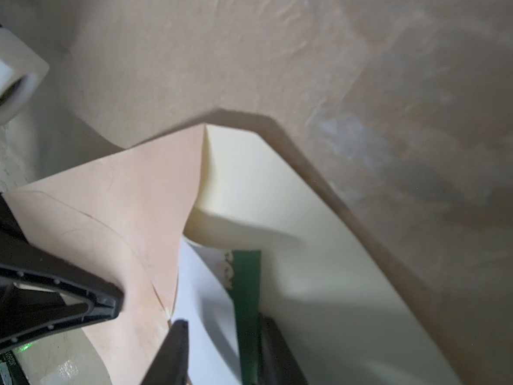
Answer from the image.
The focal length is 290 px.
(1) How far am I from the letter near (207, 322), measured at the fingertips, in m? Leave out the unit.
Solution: 0.007
